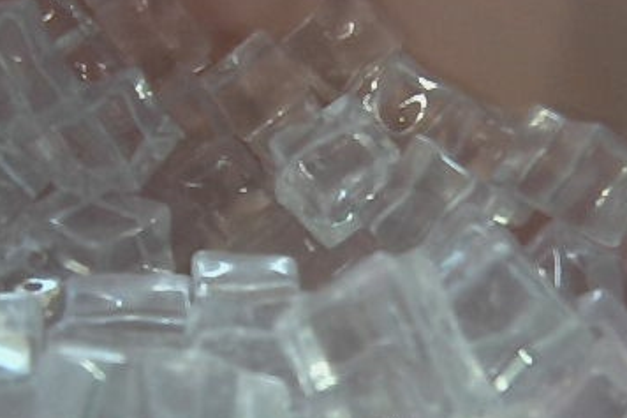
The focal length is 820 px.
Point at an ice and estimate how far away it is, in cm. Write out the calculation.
Location: (333, 159)
Endpoints: (290, 210), (376, 120)
Span in the image = sqrt((376 - 290)**2 + (210 - 120)**2) = 124 px
Actual span ~ 3.3 cm
Depth = focal length * actual span / span in the image = 820 * 3.3 / 124 = 21.8 cm
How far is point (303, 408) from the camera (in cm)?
13.2
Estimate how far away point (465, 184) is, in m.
0.200
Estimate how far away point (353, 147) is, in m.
0.211
